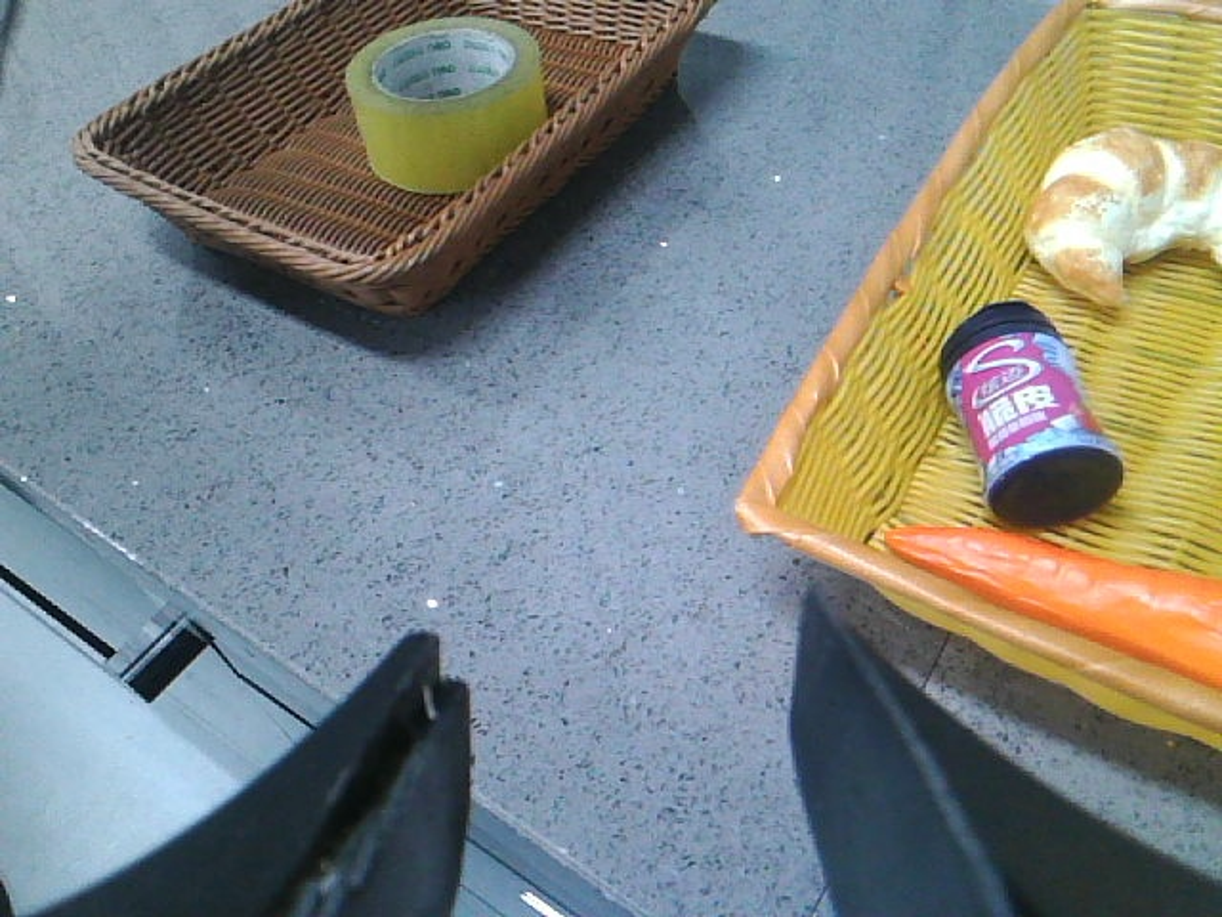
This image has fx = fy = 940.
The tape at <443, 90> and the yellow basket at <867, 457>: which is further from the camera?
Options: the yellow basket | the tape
the tape
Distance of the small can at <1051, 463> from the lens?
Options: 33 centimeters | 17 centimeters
33 centimeters
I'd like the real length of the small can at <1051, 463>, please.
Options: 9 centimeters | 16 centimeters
9 centimeters
